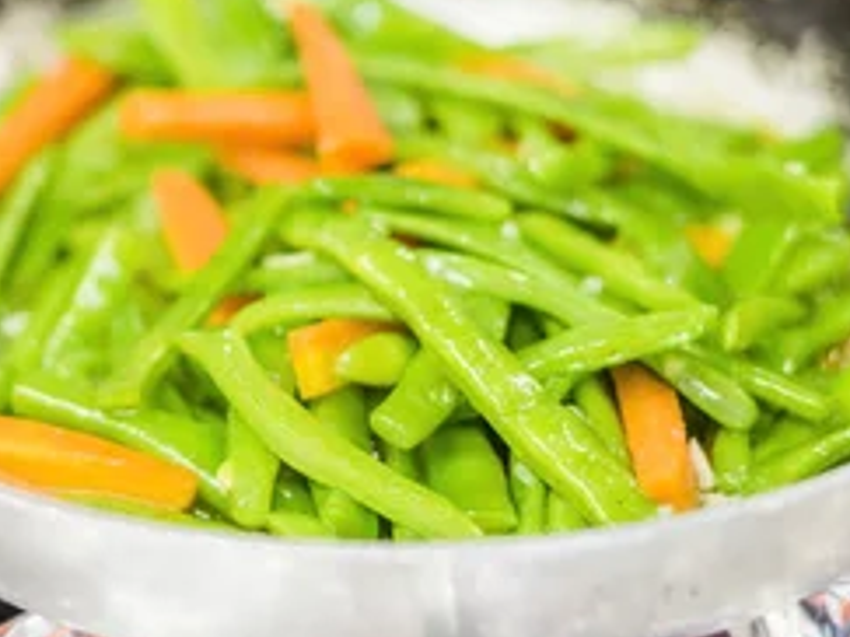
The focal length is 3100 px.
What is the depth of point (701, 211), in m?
0.560
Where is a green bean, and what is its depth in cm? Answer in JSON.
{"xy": [631, 138], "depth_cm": 55.4}
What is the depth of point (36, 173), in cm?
57.1
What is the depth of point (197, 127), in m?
0.569
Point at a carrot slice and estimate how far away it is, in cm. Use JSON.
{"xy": [71, 460], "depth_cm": 49.2}
